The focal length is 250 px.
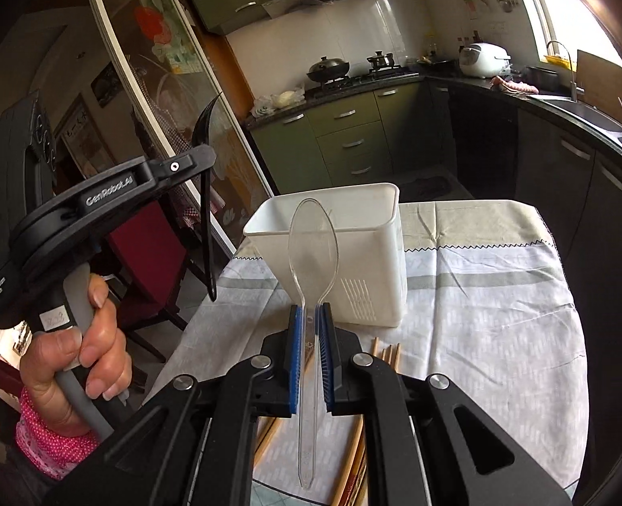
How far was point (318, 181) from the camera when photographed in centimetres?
177.8

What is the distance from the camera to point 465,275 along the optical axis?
0.918 feet

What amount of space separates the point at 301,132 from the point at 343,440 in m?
1.649

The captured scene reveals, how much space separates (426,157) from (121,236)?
190.5 centimetres

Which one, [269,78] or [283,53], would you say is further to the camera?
[269,78]

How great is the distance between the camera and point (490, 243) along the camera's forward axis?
0.296m

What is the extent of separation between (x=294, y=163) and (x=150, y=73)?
46.15 inches

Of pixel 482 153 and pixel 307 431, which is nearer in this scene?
pixel 307 431

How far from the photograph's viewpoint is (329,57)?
60.52 inches

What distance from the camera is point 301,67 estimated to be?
5.271 ft

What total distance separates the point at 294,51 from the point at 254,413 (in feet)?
7.250

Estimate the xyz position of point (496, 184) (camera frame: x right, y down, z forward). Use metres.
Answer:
(0.922, -0.336, 0.941)

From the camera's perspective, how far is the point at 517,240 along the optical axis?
0.276 meters

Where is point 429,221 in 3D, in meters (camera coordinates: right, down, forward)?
(0.197, -0.053, 0.376)

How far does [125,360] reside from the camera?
0.377ft

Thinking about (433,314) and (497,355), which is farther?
(433,314)

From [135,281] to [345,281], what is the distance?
975mm

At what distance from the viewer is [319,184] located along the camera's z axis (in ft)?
5.887

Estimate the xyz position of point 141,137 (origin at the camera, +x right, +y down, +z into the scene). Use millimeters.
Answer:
(-823, -566, 903)

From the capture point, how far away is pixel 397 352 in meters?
0.245

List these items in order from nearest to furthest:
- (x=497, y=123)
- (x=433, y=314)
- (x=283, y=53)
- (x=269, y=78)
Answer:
1. (x=433, y=314)
2. (x=497, y=123)
3. (x=283, y=53)
4. (x=269, y=78)

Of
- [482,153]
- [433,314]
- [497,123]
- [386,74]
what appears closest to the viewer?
[433,314]

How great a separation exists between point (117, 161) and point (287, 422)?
3146mm
